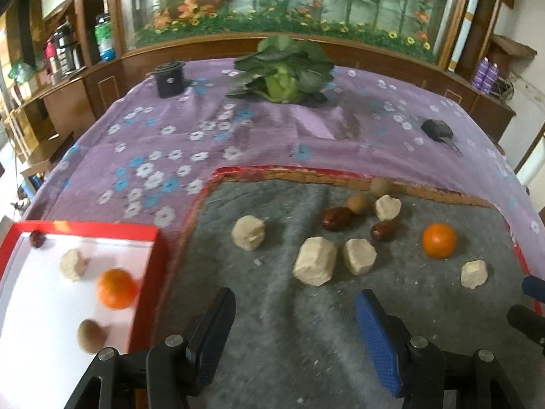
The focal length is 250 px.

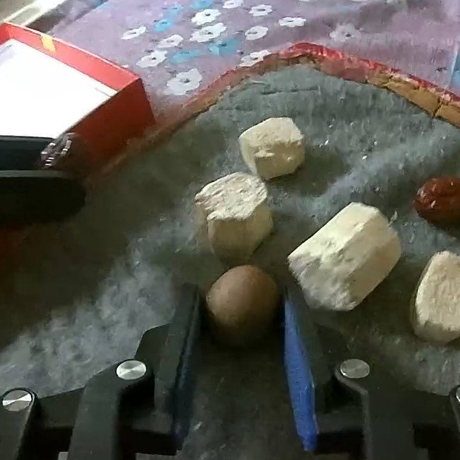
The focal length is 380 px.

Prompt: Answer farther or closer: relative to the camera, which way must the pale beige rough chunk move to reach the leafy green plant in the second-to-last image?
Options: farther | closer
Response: farther

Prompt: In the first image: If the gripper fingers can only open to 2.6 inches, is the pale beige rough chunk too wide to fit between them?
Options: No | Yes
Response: No

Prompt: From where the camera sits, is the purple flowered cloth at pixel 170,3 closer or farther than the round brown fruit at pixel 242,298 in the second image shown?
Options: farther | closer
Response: farther

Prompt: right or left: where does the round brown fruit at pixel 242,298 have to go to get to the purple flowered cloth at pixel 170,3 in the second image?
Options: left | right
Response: left

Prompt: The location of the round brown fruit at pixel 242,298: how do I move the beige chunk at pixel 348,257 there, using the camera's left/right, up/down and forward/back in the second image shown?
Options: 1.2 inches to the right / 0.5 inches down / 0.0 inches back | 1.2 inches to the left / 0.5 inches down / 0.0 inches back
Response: 1.2 inches to the left / 0.5 inches down / 0.0 inches back

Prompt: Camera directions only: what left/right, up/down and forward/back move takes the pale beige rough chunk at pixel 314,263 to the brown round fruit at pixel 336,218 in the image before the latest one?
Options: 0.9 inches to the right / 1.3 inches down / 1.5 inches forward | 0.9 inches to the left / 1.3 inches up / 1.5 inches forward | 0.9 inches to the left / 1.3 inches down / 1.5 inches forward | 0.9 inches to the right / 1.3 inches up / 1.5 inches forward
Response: 0.9 inches to the right / 1.3 inches up / 1.5 inches forward

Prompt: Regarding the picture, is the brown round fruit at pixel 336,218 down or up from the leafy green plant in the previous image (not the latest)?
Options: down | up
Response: down

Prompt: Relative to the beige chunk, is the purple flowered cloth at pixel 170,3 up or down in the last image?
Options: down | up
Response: up

